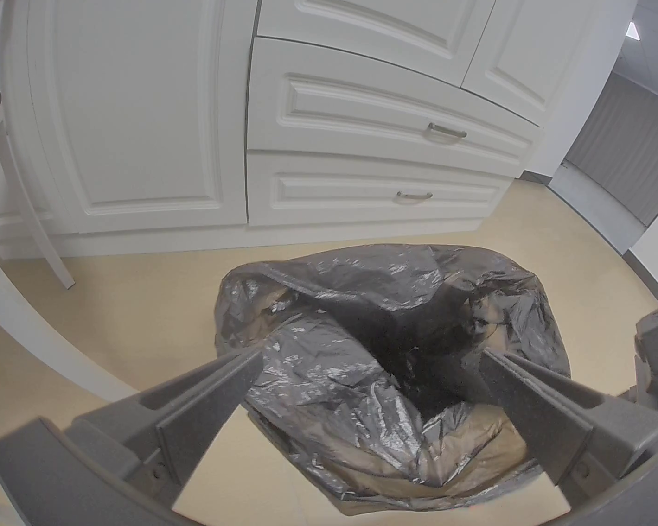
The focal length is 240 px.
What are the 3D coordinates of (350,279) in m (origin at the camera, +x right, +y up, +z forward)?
(0.018, -0.014, 0.198)

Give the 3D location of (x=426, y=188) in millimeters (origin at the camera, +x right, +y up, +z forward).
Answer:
(249, 189, 562)

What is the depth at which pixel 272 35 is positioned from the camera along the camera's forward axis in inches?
9.95

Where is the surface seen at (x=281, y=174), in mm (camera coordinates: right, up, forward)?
(-95, 167, 445)

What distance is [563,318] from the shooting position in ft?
1.867

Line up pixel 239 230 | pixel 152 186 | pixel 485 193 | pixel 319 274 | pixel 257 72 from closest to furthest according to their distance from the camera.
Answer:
pixel 319 274, pixel 257 72, pixel 152 186, pixel 239 230, pixel 485 193

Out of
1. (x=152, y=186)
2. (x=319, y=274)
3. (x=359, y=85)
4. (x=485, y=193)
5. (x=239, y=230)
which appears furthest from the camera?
(x=485, y=193)

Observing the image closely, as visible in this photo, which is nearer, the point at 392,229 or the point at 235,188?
the point at 235,188

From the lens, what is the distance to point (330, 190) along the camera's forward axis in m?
0.501

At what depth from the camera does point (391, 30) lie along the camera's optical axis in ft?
0.876

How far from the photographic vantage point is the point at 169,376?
1.210ft

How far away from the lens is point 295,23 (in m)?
0.244

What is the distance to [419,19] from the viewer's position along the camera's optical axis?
0.253 meters

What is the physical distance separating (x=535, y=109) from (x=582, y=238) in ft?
4.202

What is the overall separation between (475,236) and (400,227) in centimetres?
36.4

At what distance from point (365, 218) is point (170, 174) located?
1.446 feet

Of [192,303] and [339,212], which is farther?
[339,212]

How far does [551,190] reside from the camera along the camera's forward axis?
1578 mm

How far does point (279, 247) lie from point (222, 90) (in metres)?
0.377

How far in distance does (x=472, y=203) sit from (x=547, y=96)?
403 millimetres

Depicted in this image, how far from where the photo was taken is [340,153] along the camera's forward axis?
428 millimetres

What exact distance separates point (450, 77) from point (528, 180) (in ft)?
6.193

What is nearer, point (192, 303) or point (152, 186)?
point (152, 186)
